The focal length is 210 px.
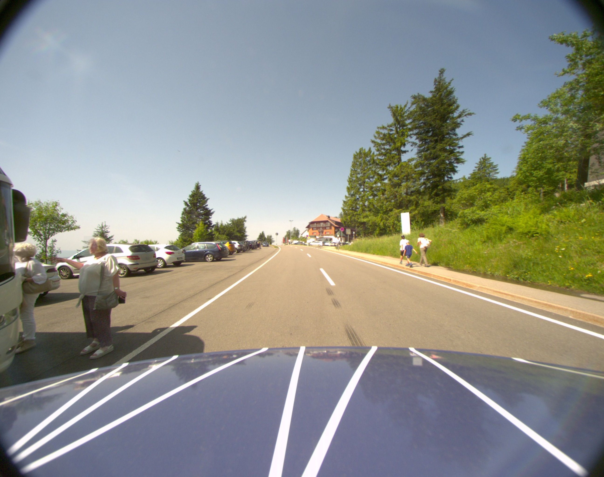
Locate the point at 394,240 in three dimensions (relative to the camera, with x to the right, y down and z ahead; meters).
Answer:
(7.59, -0.06, 17.65)

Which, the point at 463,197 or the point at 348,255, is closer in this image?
the point at 463,197

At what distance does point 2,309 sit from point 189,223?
112ft

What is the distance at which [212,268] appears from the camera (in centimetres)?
1297

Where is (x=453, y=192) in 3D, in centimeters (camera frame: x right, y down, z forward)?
(1959, -633, 2764)

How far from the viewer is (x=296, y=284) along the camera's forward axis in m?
7.96

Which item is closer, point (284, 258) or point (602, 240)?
point (602, 240)

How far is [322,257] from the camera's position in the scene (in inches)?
723

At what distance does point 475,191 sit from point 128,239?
138 ft

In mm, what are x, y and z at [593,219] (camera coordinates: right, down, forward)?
(9884, -724, 7228)

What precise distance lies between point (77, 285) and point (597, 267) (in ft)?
38.9

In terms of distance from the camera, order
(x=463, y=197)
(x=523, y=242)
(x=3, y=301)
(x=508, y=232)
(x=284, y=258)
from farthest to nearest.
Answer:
(x=284, y=258) → (x=463, y=197) → (x=508, y=232) → (x=523, y=242) → (x=3, y=301)

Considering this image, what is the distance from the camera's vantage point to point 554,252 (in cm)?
713

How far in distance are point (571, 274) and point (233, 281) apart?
1074 cm

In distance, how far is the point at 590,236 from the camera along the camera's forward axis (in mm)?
6822

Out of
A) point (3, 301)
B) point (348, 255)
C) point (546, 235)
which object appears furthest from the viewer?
point (348, 255)

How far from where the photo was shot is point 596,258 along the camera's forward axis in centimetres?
618

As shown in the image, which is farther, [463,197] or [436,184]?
[436,184]

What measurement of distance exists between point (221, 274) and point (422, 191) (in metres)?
30.8

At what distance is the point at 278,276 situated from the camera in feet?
32.0

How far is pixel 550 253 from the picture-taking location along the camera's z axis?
720cm

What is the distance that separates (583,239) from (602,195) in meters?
2.71

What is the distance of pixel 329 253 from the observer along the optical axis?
83.6 ft
